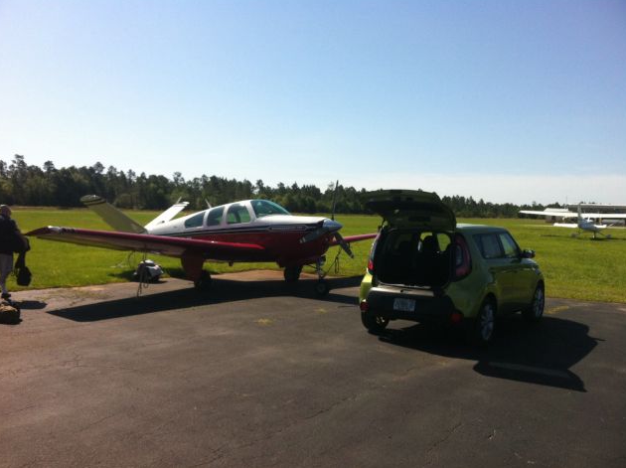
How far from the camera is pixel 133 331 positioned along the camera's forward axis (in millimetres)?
7462

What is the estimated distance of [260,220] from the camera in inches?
496

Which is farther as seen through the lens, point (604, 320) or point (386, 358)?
point (604, 320)

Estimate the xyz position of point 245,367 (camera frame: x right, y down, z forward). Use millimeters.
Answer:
(-810, 1608, 5673)

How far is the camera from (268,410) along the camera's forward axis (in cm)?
435

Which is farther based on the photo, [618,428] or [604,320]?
[604,320]

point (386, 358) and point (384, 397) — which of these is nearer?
point (384, 397)

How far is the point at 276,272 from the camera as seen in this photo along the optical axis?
635 inches

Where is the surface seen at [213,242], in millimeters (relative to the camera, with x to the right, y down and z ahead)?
(-2467, 223, 11609)

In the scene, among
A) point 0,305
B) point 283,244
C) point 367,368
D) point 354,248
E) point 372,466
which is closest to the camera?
point 372,466

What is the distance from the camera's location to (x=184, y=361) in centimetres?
588

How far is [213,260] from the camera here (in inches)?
503

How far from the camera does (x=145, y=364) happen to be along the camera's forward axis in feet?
18.8

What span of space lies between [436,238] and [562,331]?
2.89 meters

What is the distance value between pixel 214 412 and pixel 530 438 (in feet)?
8.96

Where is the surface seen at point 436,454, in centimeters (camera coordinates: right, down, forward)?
(95, 169, 360)

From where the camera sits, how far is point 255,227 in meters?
12.6

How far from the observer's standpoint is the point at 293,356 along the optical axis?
20.3 feet

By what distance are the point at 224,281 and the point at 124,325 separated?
6120mm

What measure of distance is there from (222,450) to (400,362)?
9.98ft

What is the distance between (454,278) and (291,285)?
7120mm

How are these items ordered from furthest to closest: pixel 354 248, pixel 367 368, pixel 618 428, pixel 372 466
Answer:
pixel 354 248 → pixel 367 368 → pixel 618 428 → pixel 372 466

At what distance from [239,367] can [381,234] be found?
3017 mm
